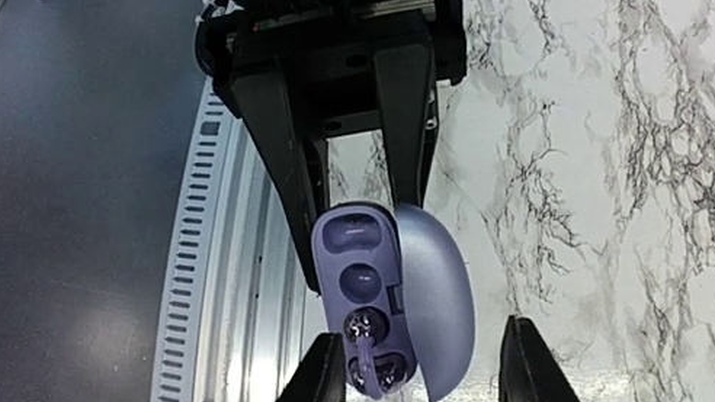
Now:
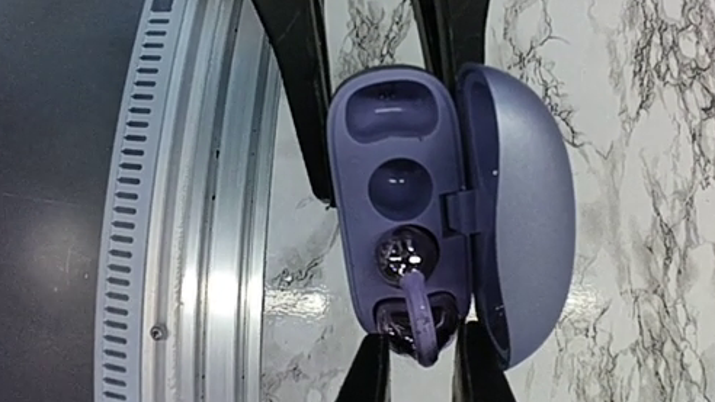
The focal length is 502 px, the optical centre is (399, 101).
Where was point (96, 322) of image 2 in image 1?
[151, 398]
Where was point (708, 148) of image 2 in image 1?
[700, 237]
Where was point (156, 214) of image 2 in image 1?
[207, 308]
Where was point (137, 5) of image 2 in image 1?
[187, 128]
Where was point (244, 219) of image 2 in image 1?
[283, 314]
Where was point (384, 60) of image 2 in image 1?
hidden
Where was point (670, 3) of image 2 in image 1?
[663, 106]
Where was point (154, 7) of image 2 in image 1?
[203, 131]
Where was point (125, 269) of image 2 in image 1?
[179, 353]
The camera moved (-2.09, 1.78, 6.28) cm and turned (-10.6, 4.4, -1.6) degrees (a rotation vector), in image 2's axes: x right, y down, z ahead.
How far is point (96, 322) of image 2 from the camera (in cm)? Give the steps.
Same point in image 1: (151, 398)
Lens distortion: too large to triangulate
Depth ≈ 29.3 cm
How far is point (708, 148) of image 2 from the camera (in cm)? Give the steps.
Same point in image 1: (700, 237)
Lens distortion: too large to triangulate
Depth ≈ 38.9 cm
